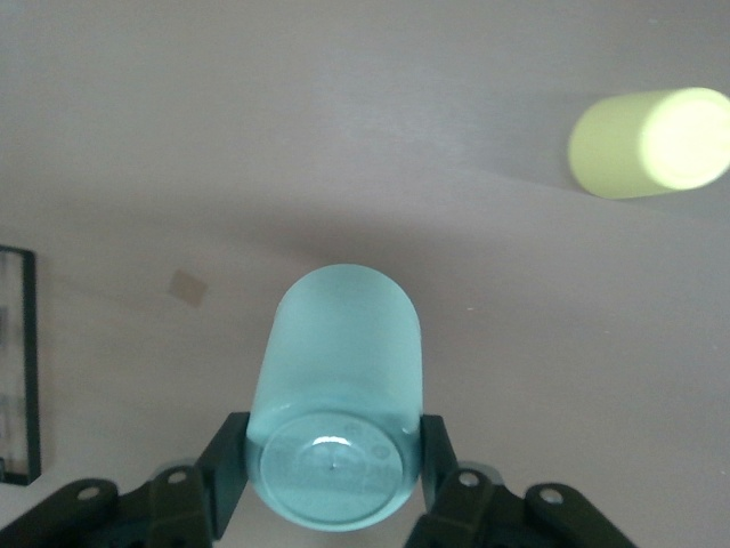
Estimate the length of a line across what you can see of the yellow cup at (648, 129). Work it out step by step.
Physical span ≈ 6.3 cm
Opposite edges: (645, 92), (655, 193)
Apparent span = √((655 - 645)² + (193 - 92)²) = 101 px
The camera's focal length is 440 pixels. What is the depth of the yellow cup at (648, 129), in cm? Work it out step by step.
Distance = focal length × physical span / apparent span = 440 × 6.3 / 101 = 27.4 cm
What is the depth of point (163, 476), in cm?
11.4
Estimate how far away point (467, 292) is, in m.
0.362
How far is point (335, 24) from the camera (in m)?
0.322
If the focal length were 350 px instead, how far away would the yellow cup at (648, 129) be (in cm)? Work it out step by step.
Distance = focal length × physical span / apparent span = 350 × 6.3 / 101 = 21.8 cm
